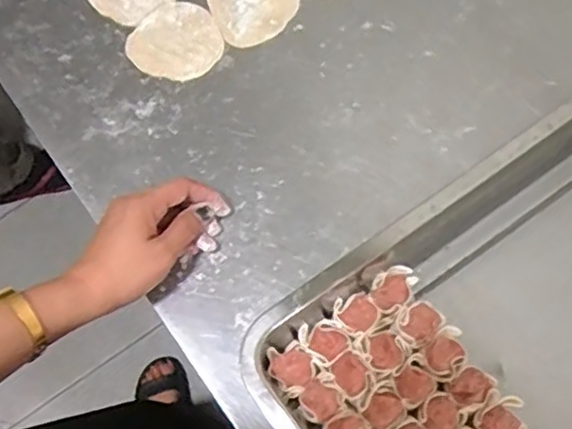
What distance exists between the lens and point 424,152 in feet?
1.789

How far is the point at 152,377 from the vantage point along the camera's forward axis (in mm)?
1226

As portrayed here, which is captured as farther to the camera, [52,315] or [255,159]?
[255,159]

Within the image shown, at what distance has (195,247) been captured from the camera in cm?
51.1

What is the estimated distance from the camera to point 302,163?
54.2 cm

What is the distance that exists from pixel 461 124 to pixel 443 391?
229 mm

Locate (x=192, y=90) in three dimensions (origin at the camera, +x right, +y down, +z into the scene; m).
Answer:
(-0.078, -0.103, 0.569)

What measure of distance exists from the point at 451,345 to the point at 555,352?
91 millimetres

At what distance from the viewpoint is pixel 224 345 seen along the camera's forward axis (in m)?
0.497

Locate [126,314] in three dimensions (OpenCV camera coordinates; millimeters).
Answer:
(-310, 195, 1262)

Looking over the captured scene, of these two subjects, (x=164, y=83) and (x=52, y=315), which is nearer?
(x=52, y=315)

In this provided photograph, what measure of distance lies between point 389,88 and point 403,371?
0.808 feet

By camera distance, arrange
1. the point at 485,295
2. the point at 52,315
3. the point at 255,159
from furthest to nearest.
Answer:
the point at 255,159
the point at 485,295
the point at 52,315

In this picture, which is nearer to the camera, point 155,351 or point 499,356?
point 499,356

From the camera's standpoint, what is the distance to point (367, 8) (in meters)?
0.586

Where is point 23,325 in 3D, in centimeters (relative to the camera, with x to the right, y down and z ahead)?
(-17.0, 7.3, 42.2)

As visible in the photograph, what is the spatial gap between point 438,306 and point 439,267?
3.1 cm

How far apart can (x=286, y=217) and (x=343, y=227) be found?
0.047 metres

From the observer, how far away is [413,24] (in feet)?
1.909

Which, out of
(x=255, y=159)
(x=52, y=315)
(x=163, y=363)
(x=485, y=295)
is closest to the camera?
(x=52, y=315)

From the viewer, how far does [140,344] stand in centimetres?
125.8

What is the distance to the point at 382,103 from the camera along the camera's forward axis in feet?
1.845

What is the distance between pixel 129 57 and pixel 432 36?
0.855 ft
